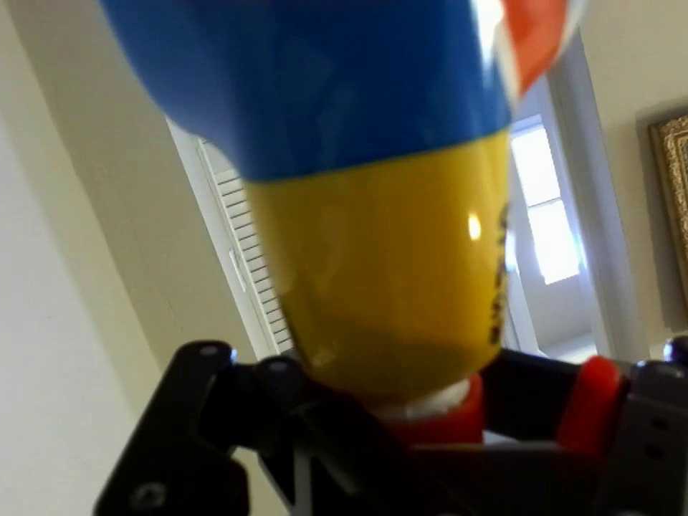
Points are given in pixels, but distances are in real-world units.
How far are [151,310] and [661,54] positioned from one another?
1173 millimetres

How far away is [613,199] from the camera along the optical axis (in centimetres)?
114.8

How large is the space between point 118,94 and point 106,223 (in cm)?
27.0

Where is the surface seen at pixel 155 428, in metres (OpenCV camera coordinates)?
(-0.035, 0.032, 0.097)

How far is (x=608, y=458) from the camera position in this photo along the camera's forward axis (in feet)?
0.279

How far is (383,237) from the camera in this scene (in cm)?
8.6

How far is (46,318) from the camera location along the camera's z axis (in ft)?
2.625

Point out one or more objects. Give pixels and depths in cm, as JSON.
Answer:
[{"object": "red trigger", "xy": [588, 404], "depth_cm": 10.0}]

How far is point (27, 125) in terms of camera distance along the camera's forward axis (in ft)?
3.099

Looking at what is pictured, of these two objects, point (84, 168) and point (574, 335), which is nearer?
point (84, 168)

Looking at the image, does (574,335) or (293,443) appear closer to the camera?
(293,443)

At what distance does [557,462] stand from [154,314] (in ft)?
3.736

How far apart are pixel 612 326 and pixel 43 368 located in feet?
4.082

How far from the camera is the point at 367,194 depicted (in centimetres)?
8.3

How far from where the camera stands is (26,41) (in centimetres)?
103.7

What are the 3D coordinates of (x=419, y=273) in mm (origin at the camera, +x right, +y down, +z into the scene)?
(13, 3, 90)

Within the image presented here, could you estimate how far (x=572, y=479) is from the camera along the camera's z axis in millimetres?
86

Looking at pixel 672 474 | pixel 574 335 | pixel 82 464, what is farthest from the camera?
pixel 574 335
